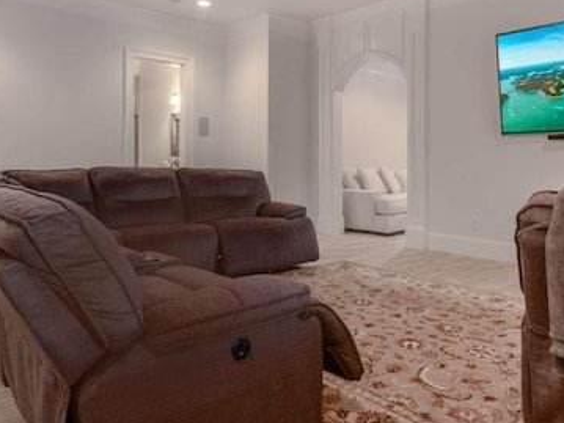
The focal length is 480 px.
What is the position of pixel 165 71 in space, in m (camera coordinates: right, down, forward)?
(-1.77, -2.18, 7.47)

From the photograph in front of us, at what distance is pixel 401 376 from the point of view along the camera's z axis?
222cm

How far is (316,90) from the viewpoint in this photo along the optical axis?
256 inches

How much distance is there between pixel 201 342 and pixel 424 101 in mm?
4376

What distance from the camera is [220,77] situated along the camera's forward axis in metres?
6.77

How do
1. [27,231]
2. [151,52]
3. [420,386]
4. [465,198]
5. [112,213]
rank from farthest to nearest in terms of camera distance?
[151,52] > [465,198] > [112,213] > [420,386] > [27,231]

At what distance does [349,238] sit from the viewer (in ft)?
20.0

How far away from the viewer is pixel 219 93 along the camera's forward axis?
678 centimetres

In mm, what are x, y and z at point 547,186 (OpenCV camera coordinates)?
(2406, -229, 4195)

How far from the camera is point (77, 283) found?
1239mm

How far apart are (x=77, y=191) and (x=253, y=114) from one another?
9.61ft

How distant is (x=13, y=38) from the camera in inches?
204

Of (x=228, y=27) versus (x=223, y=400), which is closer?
(x=223, y=400)

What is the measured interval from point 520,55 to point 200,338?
4054mm

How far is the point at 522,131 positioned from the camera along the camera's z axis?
14.0ft

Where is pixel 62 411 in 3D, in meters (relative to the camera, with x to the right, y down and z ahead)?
(-0.55, 0.50, 1.32)

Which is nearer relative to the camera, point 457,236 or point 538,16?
point 538,16

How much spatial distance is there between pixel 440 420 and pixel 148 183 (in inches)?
123

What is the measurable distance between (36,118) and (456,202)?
4.58 metres

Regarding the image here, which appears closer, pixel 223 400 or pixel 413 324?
pixel 223 400

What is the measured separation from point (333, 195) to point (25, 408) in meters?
5.13

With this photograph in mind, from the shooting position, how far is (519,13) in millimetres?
4252

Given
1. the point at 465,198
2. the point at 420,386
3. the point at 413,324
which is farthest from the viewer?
the point at 465,198
